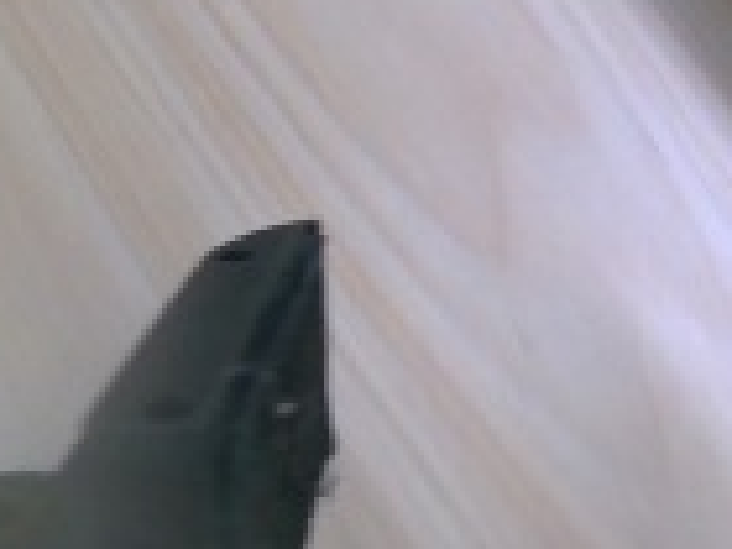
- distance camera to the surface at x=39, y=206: 19.4 cm.
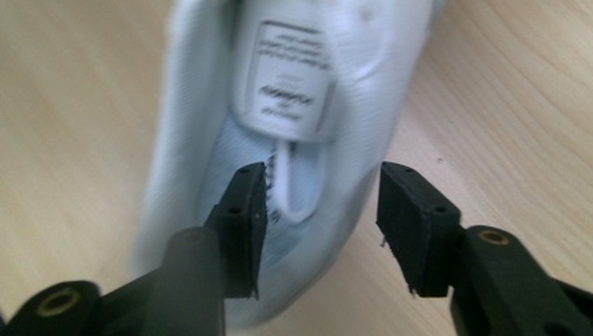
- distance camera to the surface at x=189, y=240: 6.7 cm.
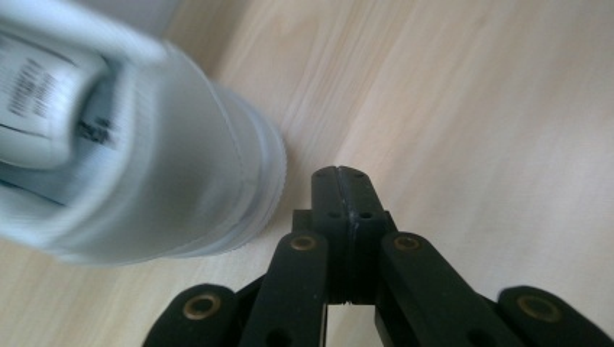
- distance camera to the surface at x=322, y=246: 6.9 cm.
